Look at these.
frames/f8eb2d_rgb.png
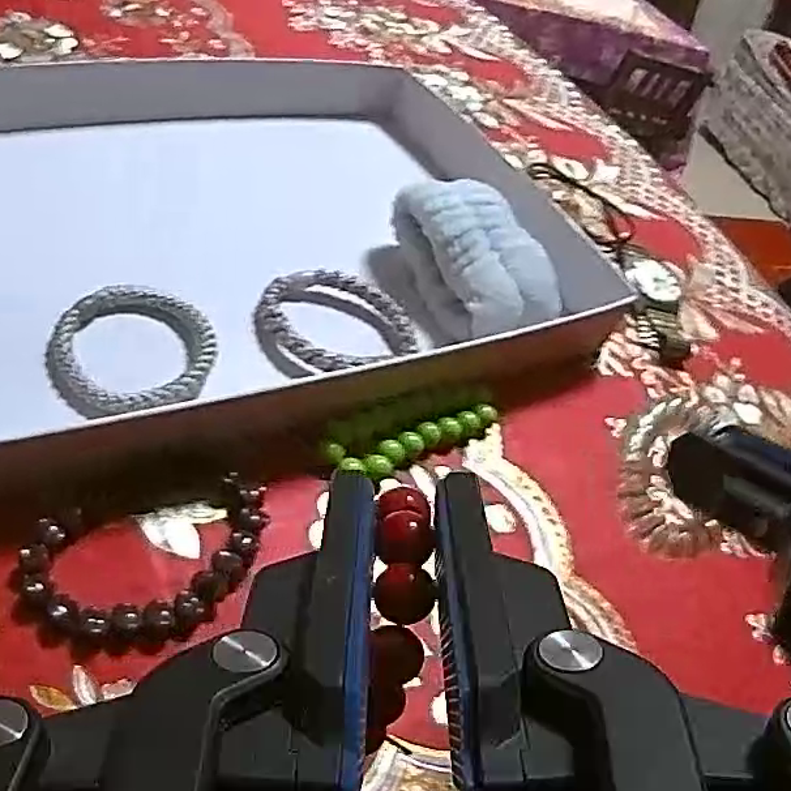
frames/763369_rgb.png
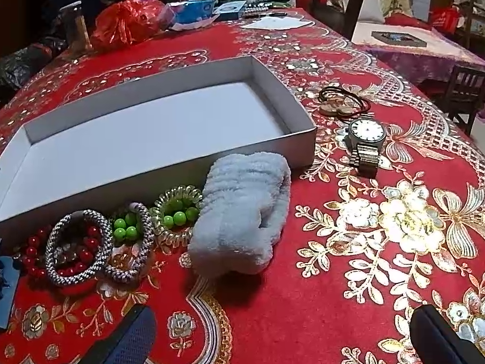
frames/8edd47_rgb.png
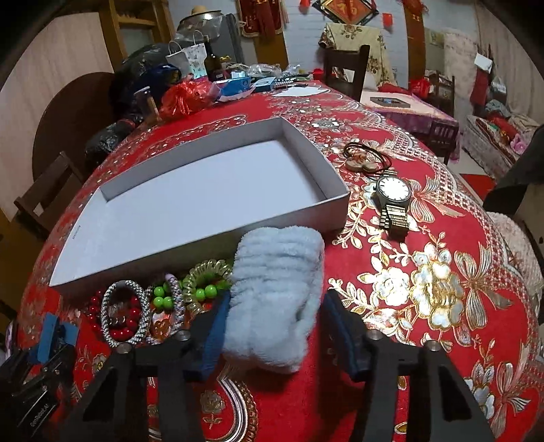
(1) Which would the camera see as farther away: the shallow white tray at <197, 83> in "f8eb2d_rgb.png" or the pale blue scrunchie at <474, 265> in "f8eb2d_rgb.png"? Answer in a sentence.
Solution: The farther one is the shallow white tray.
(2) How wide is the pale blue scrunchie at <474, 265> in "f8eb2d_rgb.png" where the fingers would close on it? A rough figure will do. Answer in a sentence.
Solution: It's about 5 cm across.
